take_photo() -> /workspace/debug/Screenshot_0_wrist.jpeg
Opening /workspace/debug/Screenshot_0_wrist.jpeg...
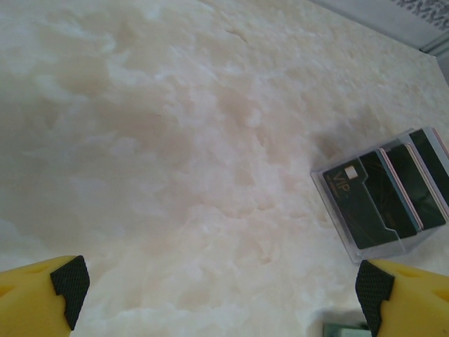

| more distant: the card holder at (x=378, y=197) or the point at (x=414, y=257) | point at (x=414, y=257) |
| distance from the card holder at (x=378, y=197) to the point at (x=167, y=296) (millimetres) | 209 |
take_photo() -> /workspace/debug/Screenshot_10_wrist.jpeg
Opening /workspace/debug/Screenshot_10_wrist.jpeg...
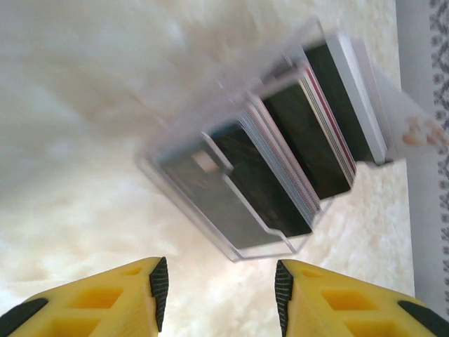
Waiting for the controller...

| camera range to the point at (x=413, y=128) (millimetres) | 159 |
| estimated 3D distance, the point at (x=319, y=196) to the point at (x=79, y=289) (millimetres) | 144 |
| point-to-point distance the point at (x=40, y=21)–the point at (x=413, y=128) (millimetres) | 201 |
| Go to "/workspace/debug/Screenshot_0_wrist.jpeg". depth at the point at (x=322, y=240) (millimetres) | 268 |
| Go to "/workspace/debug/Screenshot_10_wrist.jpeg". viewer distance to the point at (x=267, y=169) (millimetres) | 137 |
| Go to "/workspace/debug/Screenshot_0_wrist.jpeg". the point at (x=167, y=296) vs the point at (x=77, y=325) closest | point at (x=77, y=325) |
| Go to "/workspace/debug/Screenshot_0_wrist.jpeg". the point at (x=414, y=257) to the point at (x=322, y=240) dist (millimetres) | 160 |
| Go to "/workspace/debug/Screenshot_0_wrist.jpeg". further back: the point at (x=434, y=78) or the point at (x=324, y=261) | point at (x=434, y=78) |
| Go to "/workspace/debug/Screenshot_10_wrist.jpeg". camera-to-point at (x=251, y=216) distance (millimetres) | 158 |
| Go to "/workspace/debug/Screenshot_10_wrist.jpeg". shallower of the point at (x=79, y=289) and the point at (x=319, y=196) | point at (x=79, y=289) |
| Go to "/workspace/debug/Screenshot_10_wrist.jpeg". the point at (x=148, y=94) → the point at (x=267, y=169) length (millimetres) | 80 |
